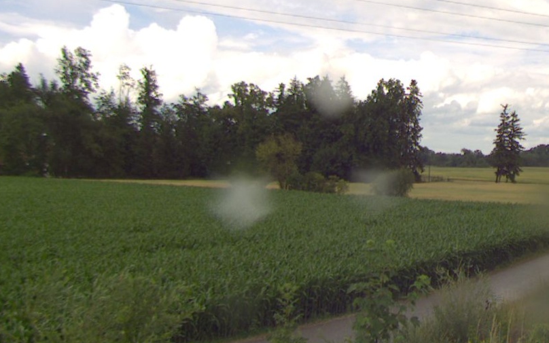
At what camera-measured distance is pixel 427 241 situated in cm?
3600

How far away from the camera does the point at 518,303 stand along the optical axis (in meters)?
24.3

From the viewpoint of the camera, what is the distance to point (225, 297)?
23274mm

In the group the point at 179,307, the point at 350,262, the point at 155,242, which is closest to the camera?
the point at 179,307

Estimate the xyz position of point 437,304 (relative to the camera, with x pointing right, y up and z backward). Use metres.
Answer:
(4.72, -3.73, -19.09)

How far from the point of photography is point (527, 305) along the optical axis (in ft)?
78.1

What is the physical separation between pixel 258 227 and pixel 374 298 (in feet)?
59.6

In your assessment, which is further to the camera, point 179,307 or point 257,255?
point 257,255

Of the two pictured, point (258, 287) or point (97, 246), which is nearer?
point (258, 287)

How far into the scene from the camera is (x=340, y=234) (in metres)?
37.6

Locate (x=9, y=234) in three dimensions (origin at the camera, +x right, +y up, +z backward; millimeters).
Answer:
(-13638, -3254, -39145)

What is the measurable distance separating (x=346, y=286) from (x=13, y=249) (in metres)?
16.3

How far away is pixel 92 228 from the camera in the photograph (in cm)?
4328

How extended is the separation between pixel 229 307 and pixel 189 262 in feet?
15.5

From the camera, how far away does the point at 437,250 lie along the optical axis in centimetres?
3125

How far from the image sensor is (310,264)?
92.1 feet

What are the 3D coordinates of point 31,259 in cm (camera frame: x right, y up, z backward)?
(-1030, -373, -3204)

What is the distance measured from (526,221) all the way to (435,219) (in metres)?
6.73

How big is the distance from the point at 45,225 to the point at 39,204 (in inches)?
700

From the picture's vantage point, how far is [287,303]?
81.2ft

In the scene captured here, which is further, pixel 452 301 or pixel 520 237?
pixel 520 237

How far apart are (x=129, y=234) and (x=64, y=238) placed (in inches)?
125

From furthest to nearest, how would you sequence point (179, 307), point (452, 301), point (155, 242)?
point (155, 242) > point (179, 307) > point (452, 301)
